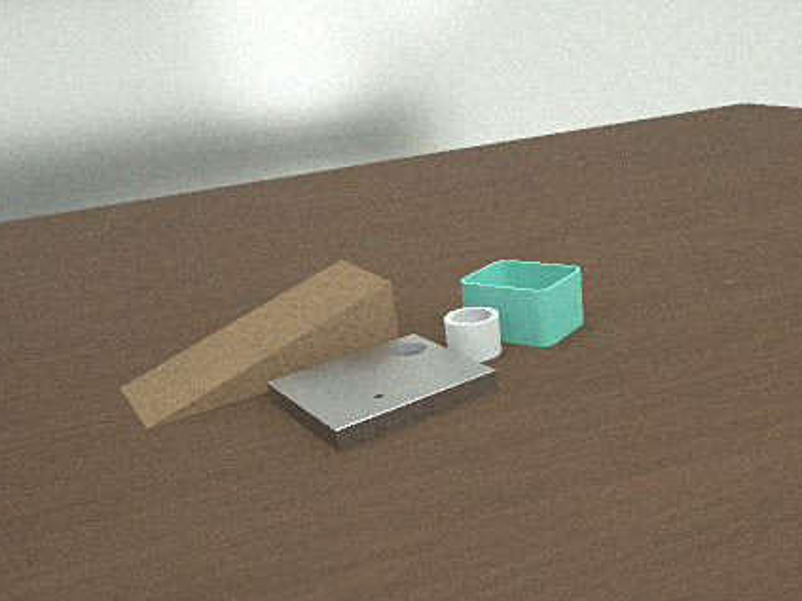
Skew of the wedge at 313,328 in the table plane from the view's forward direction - 65 degrees
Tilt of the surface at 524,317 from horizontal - 90 degrees
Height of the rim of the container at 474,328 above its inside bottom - 0.9 inches
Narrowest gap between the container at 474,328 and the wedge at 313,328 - 1.4 inches
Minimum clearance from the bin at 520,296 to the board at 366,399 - 1.6 inches
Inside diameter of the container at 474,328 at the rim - 1.1 inches
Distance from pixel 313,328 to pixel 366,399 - 3.4 inches
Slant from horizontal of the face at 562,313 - 90 degrees
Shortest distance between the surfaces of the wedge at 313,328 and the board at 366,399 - 0.4 inches
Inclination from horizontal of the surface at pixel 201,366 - 16 degrees
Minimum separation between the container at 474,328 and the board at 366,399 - 0.3 inches
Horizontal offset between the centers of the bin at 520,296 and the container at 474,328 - 2.0 inches
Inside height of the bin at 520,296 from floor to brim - 1.5 inches
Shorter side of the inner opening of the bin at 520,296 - 2.0 inches
